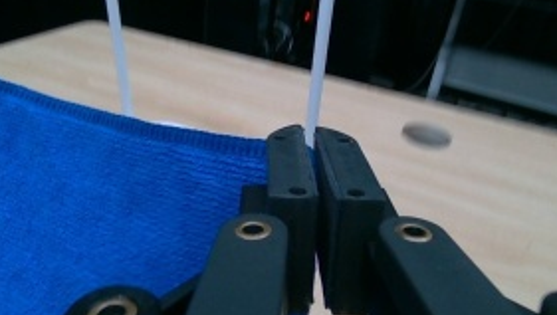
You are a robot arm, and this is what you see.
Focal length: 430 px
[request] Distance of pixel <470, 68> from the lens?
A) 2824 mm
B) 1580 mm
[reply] B
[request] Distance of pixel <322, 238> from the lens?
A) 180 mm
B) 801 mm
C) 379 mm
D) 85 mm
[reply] D
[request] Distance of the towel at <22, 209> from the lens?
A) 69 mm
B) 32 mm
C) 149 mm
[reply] C
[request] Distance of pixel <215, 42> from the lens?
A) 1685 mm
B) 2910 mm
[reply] A
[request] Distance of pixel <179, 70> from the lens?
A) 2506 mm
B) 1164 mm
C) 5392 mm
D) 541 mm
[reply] D
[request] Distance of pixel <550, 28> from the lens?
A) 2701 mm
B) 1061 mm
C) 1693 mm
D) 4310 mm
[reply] C
